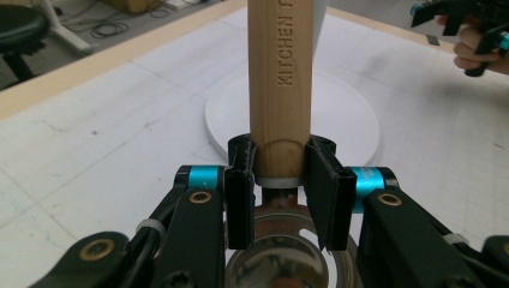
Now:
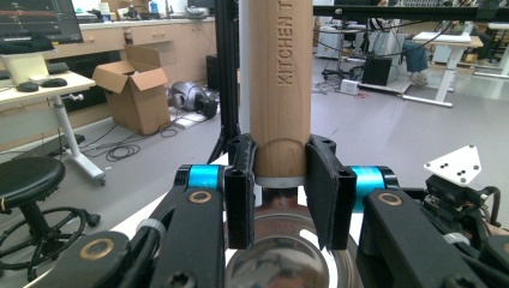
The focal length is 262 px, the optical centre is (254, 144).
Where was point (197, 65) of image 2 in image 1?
out of view
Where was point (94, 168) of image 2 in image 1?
[79, 41]
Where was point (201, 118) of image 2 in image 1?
[195, 0]
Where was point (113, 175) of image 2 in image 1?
[102, 52]
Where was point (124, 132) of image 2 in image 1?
[107, 9]
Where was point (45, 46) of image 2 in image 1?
out of view
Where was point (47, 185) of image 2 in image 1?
[31, 35]
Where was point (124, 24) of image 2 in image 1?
out of view
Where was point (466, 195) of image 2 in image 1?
moved
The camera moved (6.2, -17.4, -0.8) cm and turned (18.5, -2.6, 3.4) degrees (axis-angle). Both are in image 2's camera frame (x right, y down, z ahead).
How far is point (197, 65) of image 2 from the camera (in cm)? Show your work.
Same point in image 1: out of view, so can't triangulate
Depth ≈ 314.9 cm
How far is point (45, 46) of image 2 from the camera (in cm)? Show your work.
Same point in image 1: out of view, so can't triangulate
Depth ≈ 132.7 cm
